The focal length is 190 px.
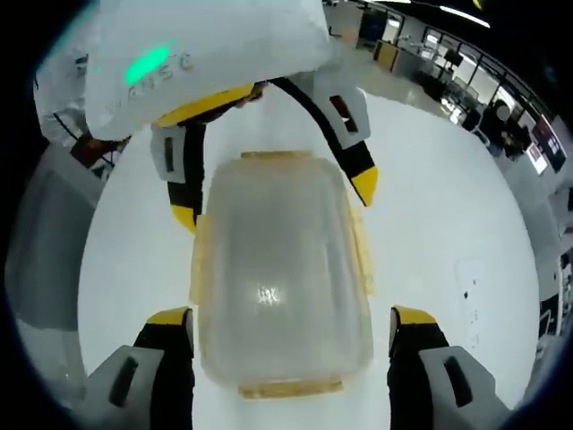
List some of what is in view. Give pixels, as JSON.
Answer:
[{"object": "clear plastic food container", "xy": [277, 269]}]

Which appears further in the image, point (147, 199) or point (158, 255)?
point (147, 199)

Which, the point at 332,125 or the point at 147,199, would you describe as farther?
the point at 147,199

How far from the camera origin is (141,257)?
180 mm

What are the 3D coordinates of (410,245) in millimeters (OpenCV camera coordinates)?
(155, 32, 206)

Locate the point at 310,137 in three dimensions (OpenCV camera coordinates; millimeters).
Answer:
(34, -134, 284)

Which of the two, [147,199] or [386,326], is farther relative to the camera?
[147,199]

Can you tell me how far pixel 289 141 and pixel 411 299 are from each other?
276 millimetres

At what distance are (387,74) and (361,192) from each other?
4431 millimetres

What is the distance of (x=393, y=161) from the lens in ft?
0.90

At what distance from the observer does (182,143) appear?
8.9 cm

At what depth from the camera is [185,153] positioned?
0.308 feet

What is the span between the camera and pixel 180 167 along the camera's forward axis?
0.10 metres

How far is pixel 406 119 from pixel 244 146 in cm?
40.7

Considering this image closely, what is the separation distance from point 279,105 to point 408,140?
0.912 feet

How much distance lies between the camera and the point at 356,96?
0.08 metres

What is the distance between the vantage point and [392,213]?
0.23m

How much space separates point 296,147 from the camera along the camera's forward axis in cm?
27.0
